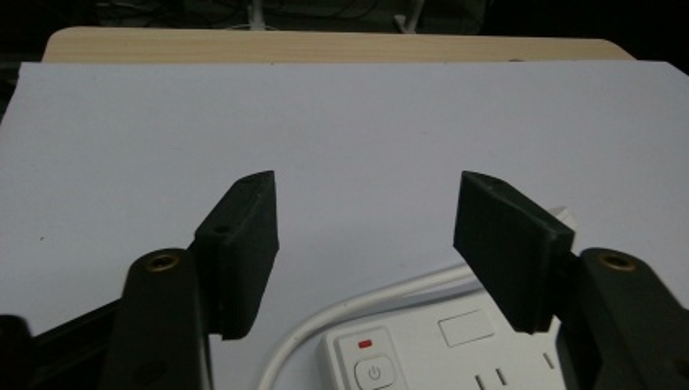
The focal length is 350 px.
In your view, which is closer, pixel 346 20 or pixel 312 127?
pixel 312 127

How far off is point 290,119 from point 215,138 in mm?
64

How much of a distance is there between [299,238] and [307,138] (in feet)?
0.308

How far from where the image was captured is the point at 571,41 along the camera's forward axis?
53.1 centimetres

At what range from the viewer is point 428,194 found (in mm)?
277

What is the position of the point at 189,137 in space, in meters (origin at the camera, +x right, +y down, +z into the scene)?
(-0.119, -0.045, 0.270)

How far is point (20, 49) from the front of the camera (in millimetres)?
1317

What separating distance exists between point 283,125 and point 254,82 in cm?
6.1

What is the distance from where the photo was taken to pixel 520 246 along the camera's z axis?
0.269ft

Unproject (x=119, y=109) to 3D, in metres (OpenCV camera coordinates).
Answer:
(-0.176, -0.067, 0.274)

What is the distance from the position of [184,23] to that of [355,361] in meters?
1.861

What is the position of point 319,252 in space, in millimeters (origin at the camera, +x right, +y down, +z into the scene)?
(-17, 37, 230)

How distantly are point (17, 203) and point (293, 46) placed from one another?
28.0cm

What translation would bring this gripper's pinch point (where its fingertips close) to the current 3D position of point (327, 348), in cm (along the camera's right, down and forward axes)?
(-1.8, 7.3, 6.1)

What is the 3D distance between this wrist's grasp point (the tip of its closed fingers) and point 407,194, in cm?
16.6

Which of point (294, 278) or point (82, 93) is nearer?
point (294, 278)

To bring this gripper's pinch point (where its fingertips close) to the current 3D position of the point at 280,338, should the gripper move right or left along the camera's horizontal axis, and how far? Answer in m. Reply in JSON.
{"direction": "left", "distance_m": 0.045}

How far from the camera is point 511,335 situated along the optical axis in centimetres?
19.1

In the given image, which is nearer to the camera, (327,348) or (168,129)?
(327,348)

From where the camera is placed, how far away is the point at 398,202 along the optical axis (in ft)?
0.877

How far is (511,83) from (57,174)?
43.1cm

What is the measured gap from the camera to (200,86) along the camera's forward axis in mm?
307

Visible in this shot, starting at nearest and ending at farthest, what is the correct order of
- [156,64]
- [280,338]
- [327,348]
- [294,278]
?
[327,348]
[280,338]
[294,278]
[156,64]

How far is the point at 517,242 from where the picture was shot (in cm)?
8.3

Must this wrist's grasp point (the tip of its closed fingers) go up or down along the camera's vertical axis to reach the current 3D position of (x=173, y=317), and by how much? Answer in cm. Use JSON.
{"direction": "down", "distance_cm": 1.8}

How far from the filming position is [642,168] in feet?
1.144

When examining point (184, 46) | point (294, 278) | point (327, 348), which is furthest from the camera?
point (184, 46)
